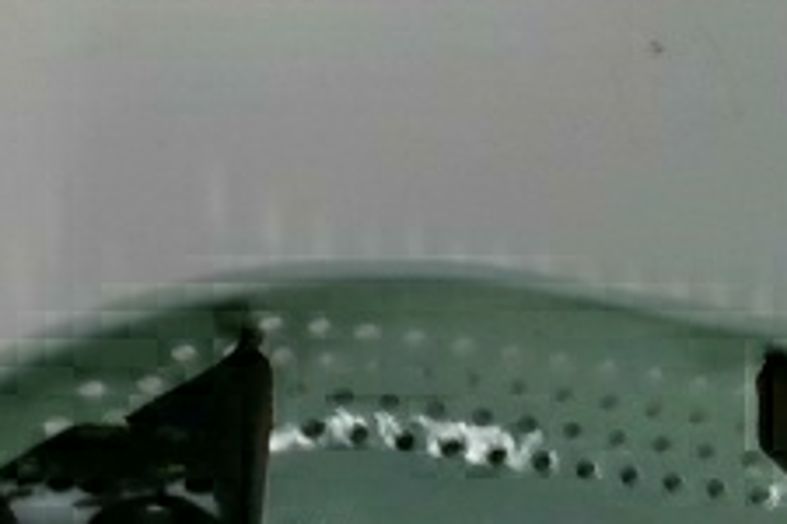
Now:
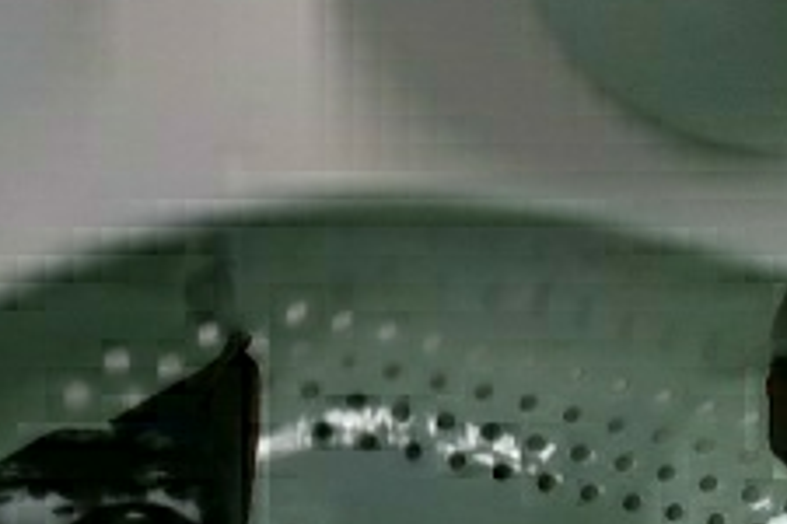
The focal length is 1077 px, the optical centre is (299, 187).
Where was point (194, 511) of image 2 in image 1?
on the gripper
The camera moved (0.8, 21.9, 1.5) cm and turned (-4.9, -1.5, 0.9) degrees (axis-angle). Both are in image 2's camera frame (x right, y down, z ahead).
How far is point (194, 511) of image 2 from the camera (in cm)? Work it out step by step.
Same point in image 1: it moves with the camera, so can't triangulate
Depth by eye ~ 10.7 cm
